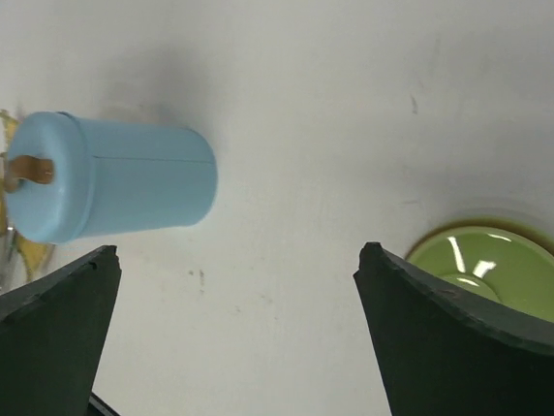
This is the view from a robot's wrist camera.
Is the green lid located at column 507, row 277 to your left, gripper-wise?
No
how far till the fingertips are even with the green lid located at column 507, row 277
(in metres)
Around 0.046 metres to go.
